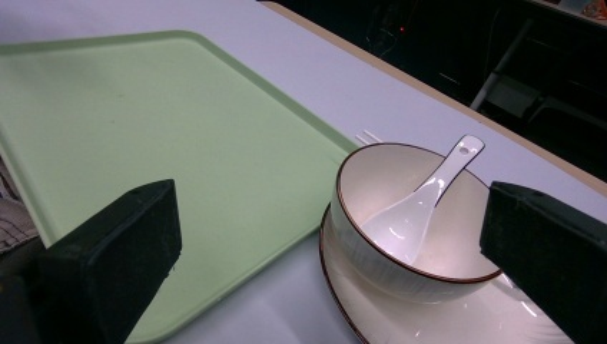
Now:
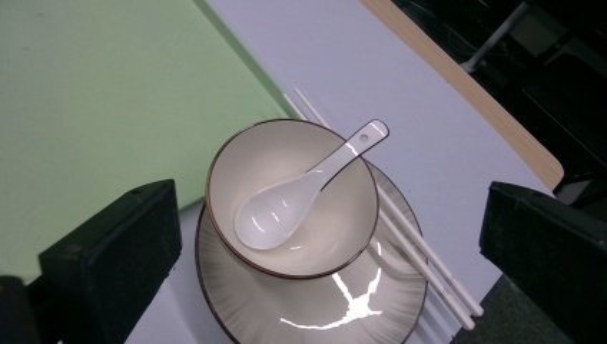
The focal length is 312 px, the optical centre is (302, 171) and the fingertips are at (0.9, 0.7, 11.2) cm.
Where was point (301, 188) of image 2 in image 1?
[416, 206]
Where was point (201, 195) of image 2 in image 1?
[310, 229]
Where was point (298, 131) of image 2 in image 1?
[395, 154]
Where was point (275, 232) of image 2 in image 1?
[402, 252]
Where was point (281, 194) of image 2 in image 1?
[396, 215]
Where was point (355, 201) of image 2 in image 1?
[465, 218]
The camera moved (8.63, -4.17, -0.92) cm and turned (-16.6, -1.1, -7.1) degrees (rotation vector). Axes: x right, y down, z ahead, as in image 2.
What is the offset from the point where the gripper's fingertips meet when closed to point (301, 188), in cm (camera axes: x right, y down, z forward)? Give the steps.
Match in image 1: (416, 206)
Lens distortion: small
Corrected for the turn = (416, 206) rotated by (16.6, 1.1, 7.1) degrees = (424, 130)
Disparity in x = 424 - 301 = 123 px
Pixels from centre = 424 - 302 = 122 px
Depth = (focal length * move right - pixels from centre * move ahead) / disparity = (312 * 8.63 - 122 * (-0.92)) / 123 = (2692.56 - (-112.24)) / 123 = 2804.8 / 123 = 22.8 cm
Right of the camera = (x - centre x) * depth / focal length = (301 - 302) * 22.8 / 312 = -0.1 cm
Down from the camera = (y - centre y) * depth / focal length = (188 - 171) * 22.8 / 312 = 1.2 cm
Offset = (right, down, depth) - fingertips = (-0.1, 1.2, 22.8) - (0.9, 0.7, 11.2) = (-1.0, 0.5, 11.6) cm
If I closed now, would that point be between the fingertips? no
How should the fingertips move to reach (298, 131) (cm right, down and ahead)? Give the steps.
Match in image 1: (395, 154)
Lens distortion: small
Corrected for the turn = (395, 154) rotated by (16.6, 1.1, 7.1) degrees = (414, 72)
Disparity in x = 414 - 298 = 116 px
Pixels from centre = 414 - 302 = 112 px
Depth = (focal length * move right - pixels from centre * move ahead) / disparity = (312 * 8.63 - 112 * (-0.92)) / 116 = (2692.56 - (-103.04)) / 116 = 2795.6 / 116 = 24.1 cm
Right of the camera = (x - centre x) * depth / focal length = (298 - 302) * 24.1 / 312 = -0.3 cm
Down from the camera = (y - centre y) * depth / focal length = (131 - 171) * 24.1 / 312 = -3.1 cm
Offset = (right, down, depth) - fingertips = (-0.3, -3.1, 24.1) - (0.9, 0.7, 11.2) = (-1.2, -3.8, 12.9) cm
If I closed now, would that point be between the fingertips? no
